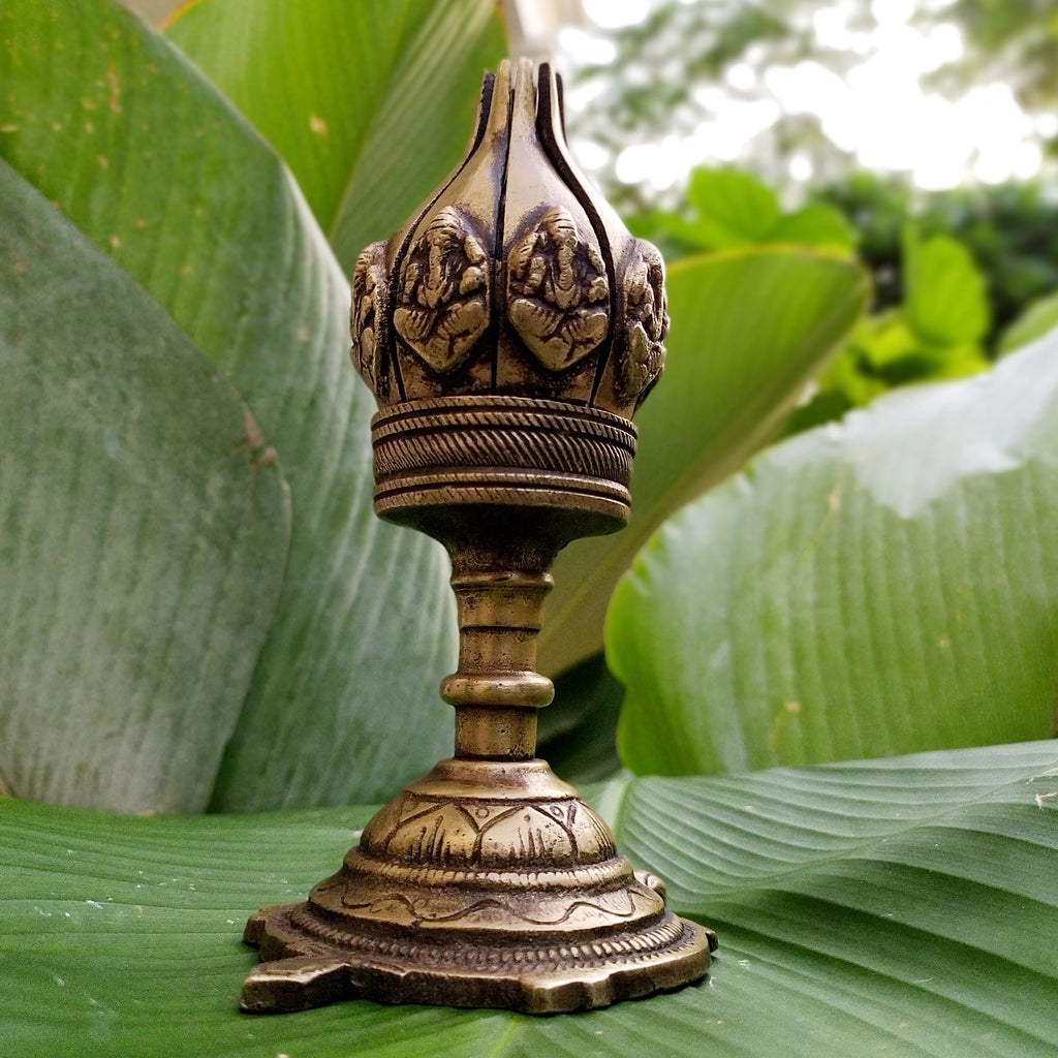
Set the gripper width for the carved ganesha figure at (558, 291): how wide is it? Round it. 2 cm
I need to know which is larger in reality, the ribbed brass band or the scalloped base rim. The scalloped base rim
